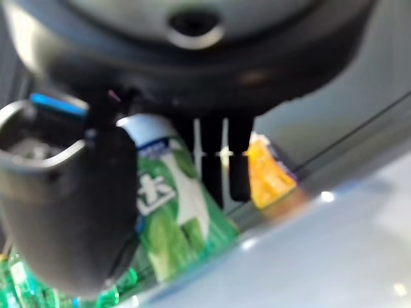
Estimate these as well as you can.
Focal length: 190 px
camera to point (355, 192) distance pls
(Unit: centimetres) 5.0 centimetres
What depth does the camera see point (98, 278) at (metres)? 0.064 metres
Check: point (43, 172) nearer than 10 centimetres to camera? yes
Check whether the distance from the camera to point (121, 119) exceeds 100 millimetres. no
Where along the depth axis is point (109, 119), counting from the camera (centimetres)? 6.3 centimetres
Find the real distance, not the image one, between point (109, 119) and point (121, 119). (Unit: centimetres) 1.3 centimetres
